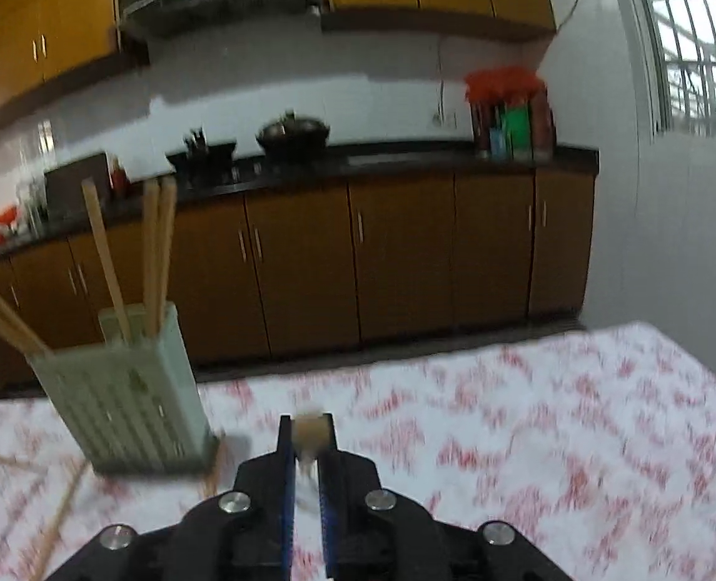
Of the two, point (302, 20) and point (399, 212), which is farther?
point (302, 20)

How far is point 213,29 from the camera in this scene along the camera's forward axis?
153.1cm

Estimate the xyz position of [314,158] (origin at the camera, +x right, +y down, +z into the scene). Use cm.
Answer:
(-17.6, -57.5, 160.0)

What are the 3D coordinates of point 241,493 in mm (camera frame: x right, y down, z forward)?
(-25, 44, 73)

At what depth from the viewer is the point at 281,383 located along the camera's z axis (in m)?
0.426

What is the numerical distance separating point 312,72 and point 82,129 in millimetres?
1265

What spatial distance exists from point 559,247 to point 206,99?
1825 mm

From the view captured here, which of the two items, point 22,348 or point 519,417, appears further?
point 519,417

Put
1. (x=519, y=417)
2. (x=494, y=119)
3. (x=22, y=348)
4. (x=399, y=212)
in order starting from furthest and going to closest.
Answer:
1. (x=494, y=119)
2. (x=399, y=212)
3. (x=519, y=417)
4. (x=22, y=348)

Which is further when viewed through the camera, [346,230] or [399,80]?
[399,80]

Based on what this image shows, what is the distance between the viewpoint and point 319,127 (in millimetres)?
1494

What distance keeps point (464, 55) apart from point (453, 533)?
88.58 inches

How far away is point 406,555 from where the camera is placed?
58 millimetres

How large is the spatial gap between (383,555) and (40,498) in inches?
15.27

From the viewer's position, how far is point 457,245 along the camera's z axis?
1.530m

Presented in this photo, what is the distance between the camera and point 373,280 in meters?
1.531

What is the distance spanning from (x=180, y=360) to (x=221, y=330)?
1.296m

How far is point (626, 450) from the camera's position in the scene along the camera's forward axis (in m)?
0.285

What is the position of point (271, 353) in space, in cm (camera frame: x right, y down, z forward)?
(-36.4, 26.7, 158.4)

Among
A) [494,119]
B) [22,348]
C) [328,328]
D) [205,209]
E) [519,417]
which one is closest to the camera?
[22,348]

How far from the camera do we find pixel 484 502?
0.855 feet

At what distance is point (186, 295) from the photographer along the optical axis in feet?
4.670

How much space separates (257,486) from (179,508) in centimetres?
25.5
